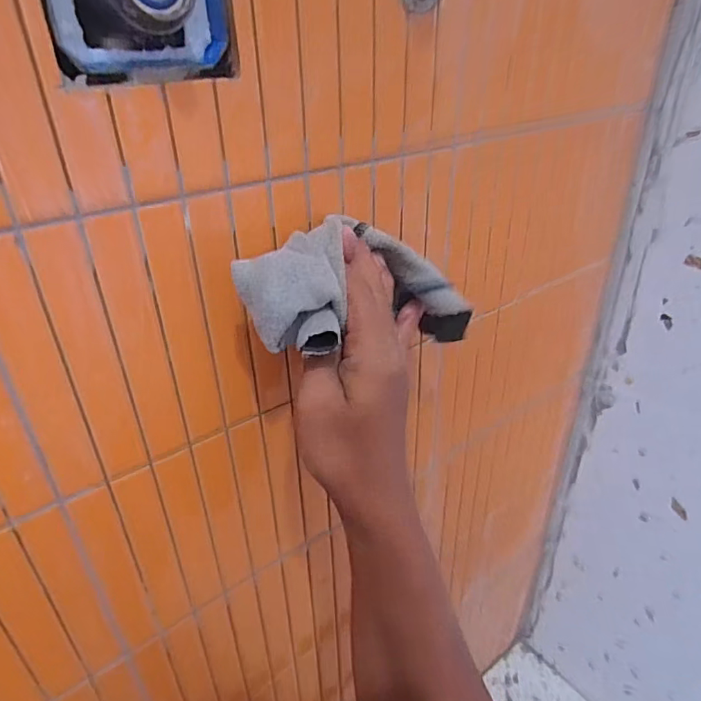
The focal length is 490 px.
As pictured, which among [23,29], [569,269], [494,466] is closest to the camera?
[23,29]

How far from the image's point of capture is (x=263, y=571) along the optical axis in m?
0.40

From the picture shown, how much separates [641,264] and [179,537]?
0.52 m

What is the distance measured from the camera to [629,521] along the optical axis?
67.3cm

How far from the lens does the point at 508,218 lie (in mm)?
423

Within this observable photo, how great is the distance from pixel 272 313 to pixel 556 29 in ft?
1.01

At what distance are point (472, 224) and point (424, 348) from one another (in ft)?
0.35

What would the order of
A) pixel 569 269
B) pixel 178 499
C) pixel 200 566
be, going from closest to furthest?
pixel 178 499
pixel 200 566
pixel 569 269

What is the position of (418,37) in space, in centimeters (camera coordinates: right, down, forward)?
(4.0, -18.6, 28.9)

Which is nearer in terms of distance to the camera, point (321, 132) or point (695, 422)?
point (321, 132)

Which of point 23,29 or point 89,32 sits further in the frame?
point 89,32

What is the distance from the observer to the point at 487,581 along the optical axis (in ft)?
2.52

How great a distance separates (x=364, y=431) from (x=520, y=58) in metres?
0.29

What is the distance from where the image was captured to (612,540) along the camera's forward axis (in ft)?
2.32

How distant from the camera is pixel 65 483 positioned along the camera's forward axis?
25.9 cm

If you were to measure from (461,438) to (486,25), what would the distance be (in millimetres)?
361

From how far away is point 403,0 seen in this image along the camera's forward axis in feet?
0.89

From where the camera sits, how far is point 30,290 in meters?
0.21

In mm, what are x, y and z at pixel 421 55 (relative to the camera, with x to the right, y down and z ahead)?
(42, -179, 297)

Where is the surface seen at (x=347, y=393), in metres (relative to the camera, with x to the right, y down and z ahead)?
(-0.002, 0.022, 0.257)

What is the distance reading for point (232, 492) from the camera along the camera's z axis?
342 mm

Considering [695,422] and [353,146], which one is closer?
[353,146]

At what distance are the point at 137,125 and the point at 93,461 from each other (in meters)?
0.17
